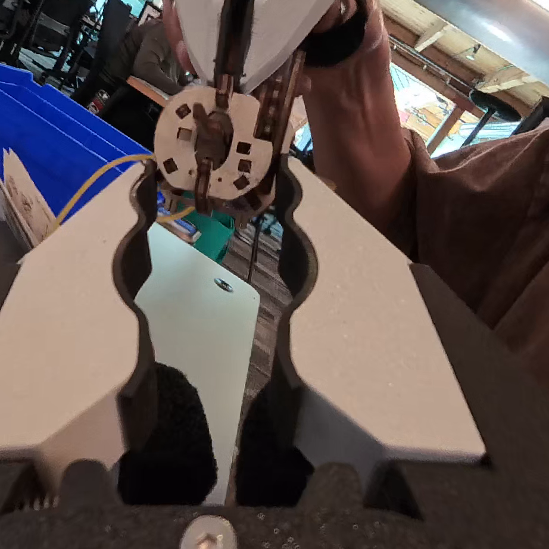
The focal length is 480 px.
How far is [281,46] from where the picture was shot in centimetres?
13.6

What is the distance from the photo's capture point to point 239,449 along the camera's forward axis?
0.391 metres

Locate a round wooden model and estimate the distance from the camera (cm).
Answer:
(211,144), 12.9 cm

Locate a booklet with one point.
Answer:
(22, 199)

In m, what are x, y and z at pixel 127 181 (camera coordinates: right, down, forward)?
(-0.038, -0.024, 0.114)

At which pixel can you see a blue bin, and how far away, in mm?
(16, 125), 510 mm

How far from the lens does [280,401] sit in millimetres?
80

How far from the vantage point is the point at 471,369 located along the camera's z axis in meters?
0.081

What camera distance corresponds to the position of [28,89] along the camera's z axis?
2.243 ft

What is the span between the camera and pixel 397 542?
0.056 metres

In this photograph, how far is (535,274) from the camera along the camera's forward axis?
0.350 meters

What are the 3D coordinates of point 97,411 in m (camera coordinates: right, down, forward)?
(-0.026, 0.019, 0.067)

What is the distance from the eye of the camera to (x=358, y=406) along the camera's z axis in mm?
73
